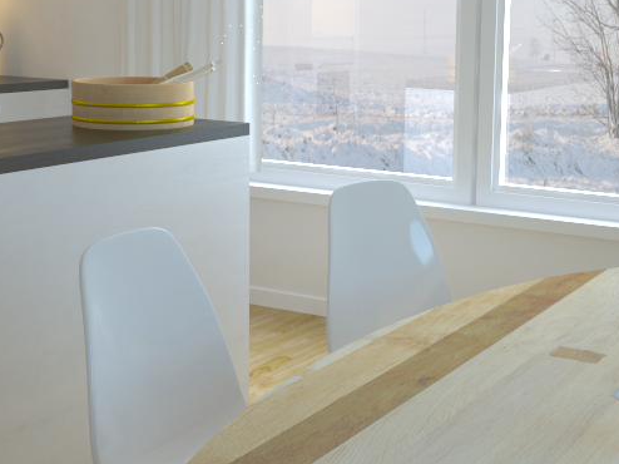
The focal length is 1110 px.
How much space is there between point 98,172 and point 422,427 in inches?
65.8

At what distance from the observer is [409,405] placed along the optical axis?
1736 mm

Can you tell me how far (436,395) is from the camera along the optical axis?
1.78 m

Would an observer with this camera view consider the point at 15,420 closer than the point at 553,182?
Yes

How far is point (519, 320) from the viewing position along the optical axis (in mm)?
2192

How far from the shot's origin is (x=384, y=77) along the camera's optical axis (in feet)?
15.1

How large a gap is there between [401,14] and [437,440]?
3.16 meters

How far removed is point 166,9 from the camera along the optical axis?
4948 millimetres

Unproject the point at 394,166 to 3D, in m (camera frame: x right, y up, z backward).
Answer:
(0.36, 0.28, -4.65)

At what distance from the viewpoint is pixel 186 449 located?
2214mm

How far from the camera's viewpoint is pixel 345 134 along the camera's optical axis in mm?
4760

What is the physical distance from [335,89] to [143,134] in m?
1.61

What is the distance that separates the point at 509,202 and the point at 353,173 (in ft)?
2.39

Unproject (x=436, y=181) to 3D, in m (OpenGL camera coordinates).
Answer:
(0.52, 0.21, -4.54)

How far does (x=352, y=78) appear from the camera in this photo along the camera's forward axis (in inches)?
185

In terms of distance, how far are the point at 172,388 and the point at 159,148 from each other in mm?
1198

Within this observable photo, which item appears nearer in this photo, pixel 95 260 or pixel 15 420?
pixel 95 260

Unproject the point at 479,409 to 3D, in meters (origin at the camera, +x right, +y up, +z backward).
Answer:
(0.26, -0.27, -1.72)

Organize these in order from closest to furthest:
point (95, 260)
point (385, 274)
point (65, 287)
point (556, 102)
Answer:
point (95, 260)
point (385, 274)
point (65, 287)
point (556, 102)

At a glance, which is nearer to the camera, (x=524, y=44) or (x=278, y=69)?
(x=524, y=44)

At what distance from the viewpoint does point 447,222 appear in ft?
14.6

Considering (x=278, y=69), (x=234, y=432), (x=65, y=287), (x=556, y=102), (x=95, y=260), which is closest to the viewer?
(x=234, y=432)

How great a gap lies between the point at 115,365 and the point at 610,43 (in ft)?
8.65
